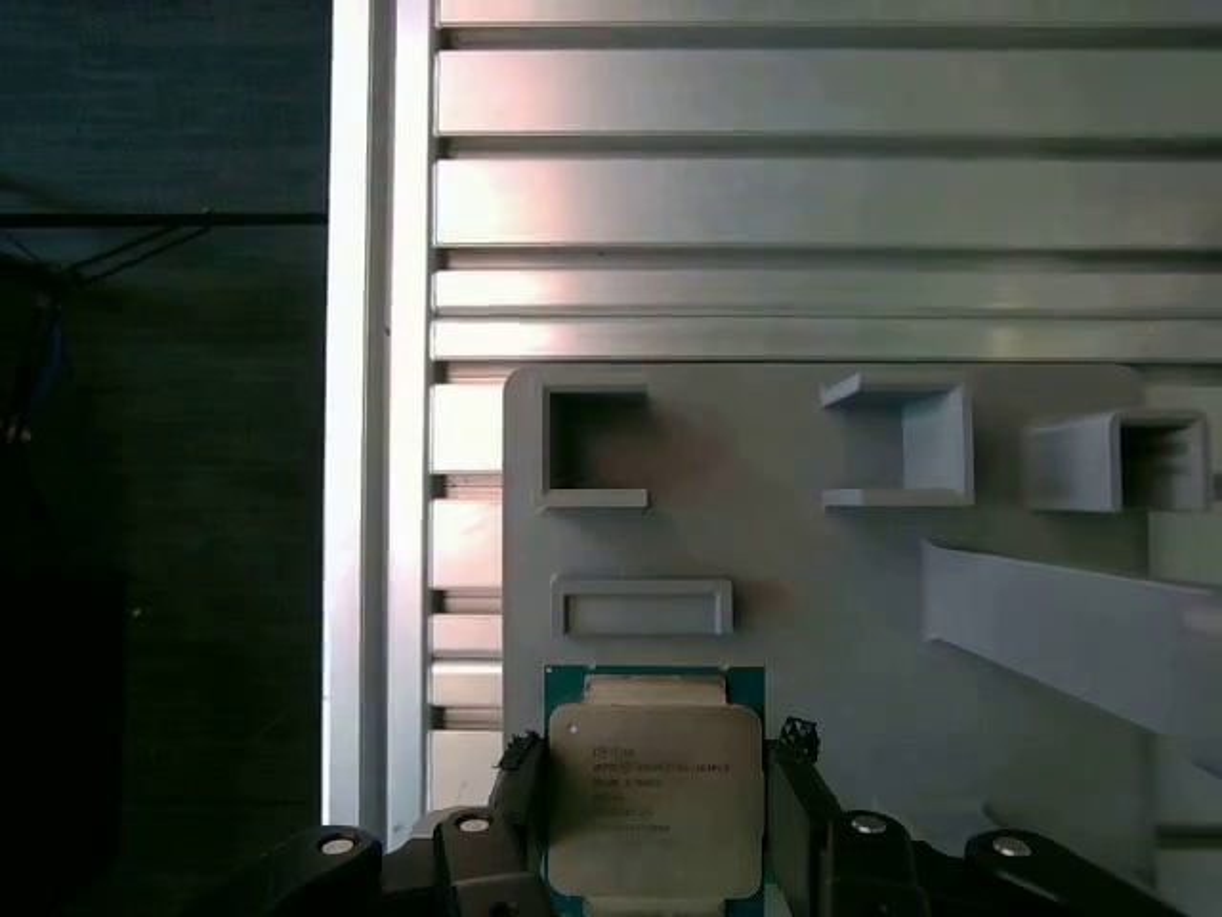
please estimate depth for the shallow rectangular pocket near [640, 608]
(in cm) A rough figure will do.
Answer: About 24 cm.
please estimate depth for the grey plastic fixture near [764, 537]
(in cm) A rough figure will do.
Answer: About 25 cm.
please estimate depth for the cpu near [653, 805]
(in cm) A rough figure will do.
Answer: About 15 cm.
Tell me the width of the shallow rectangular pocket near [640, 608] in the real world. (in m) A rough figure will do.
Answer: About 0.02 m.
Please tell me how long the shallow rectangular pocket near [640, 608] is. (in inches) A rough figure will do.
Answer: About 2 in.
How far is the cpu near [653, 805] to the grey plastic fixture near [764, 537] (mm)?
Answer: About 120 mm.
